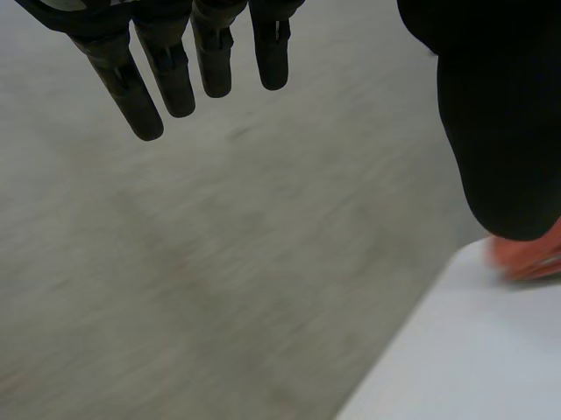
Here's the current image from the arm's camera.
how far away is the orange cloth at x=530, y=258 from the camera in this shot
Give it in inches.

~21.4 inches

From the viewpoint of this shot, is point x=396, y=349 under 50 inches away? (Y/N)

Y

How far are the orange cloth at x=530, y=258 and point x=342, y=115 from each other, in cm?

~54.7 centimetres

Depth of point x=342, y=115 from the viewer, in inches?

~35.7 inches

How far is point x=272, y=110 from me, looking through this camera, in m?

~0.817 metres

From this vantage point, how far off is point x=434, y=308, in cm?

~74.1 centimetres

